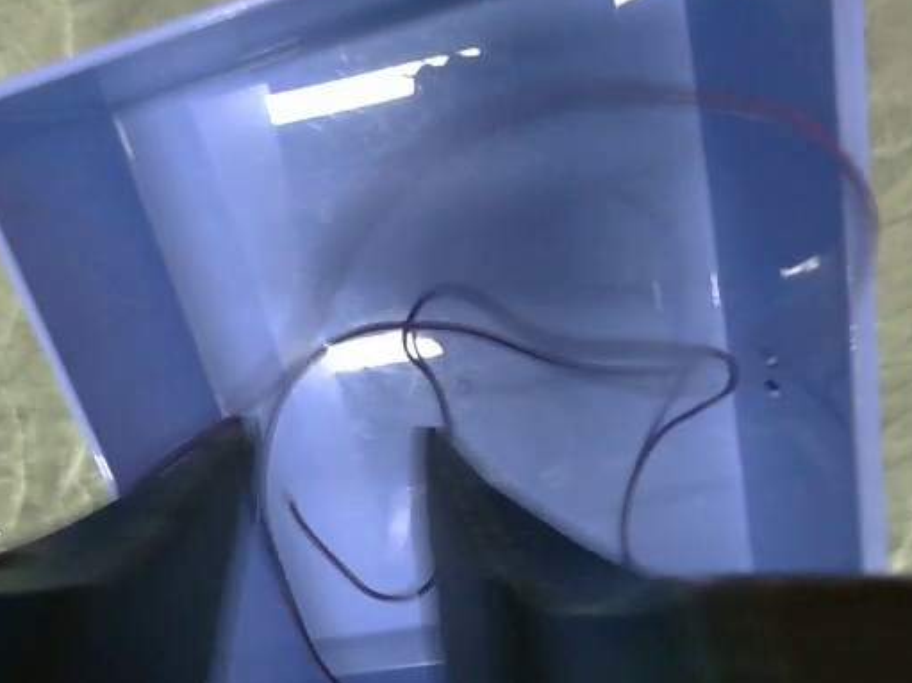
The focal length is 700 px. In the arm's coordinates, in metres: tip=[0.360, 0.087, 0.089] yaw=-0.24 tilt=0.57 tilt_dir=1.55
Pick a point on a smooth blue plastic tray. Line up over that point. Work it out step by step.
Smooth blue plastic tray: at (240, 182)
Where the gripper would land: (377, 337)
Offset right in the picture: about -0.041 m
Offset up in the picture: about 0.047 m
Picture right, in the arm's axes = (cos(yaw), sin(yaw)) = (cos(-0.24), sin(-0.24)) = (0.971, -0.238)
Picture up, in the arm's axes = (-sin(yaw), cos(yaw)) = (0.238, 0.971)
Move = offset right * picture right + offset up * picture up = -0.041 * (0.971, -0.238) + 0.047 * (0.238, 0.971) = (-0.029, 0.055) m
Goal = tip + move = (0.360, 0.087) + (-0.029, 0.055) = (0.331, 0.142) m
Length of the move = sqrt((-0.029)^2 + 0.055^2) = 0.062 m
Lined up to begin with (within 0.02 m)? 0.062 >= 0.02, so no
